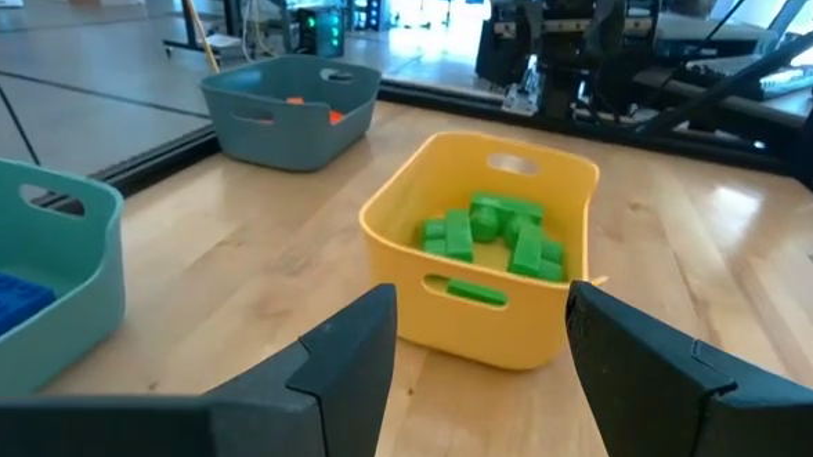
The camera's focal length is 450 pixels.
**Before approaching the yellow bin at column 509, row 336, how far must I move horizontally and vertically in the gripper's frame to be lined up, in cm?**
2.8 right, 8.8 down

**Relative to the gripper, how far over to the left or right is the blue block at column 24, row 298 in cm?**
24.2 left

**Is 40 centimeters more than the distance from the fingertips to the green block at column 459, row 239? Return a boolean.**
True

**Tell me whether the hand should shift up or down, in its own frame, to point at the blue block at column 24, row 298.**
down

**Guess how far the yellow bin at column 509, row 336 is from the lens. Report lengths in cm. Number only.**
25.4

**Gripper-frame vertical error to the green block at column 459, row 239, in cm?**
6.6 down

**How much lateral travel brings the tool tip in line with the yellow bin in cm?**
2.8 right

